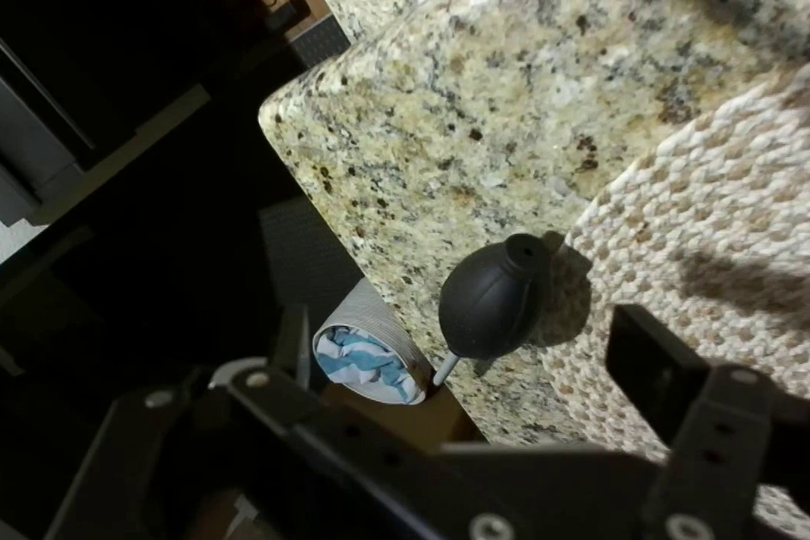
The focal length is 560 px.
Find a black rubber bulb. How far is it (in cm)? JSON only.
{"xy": [491, 303], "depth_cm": 26.5}
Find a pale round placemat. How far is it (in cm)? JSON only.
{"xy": [726, 221], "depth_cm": 22.7}
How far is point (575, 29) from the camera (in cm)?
21.0
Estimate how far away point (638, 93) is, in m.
0.214
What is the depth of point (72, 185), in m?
1.032
